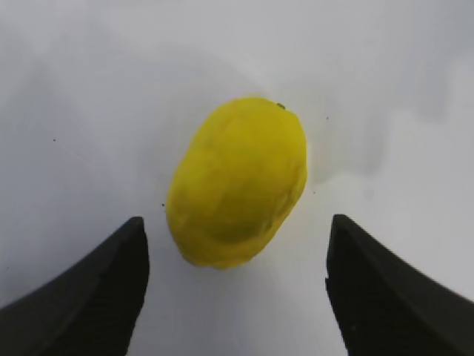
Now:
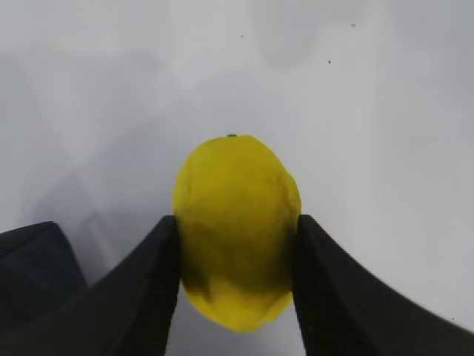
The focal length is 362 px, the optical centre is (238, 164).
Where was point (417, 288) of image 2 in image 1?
out of view
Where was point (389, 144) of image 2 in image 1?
[407, 32]
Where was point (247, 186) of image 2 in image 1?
moved
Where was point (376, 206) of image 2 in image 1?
[414, 157]
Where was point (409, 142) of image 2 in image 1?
[445, 17]
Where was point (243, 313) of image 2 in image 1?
moved
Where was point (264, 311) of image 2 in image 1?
moved
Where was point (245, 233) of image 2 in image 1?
moved
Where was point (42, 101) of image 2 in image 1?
out of view
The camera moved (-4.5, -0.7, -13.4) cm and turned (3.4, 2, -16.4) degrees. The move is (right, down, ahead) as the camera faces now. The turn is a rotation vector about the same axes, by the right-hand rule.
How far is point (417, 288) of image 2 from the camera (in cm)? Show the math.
Same point in image 1: out of view, so can't triangulate
Depth by eye ≈ 27.7 cm
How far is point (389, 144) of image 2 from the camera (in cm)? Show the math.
Same point in image 1: (407, 32)
Lens distortion: small
With the camera's turn undone = (407, 32) rotated by (-3.4, -2, 16.4) degrees = (416, 107)
Disparity in y = 107 - 144 = -37 px
Pixels from centre = 107 - 164 = -57 px
Depth = (focal length × move down - pixels from centre × move ahead) / disparity = (362 × (-0.7) - (-57) × (-13.4)) / (-37) = (-253.4 - 763.8) / (-37) = -1017.2 / (-37) = 27.5 cm
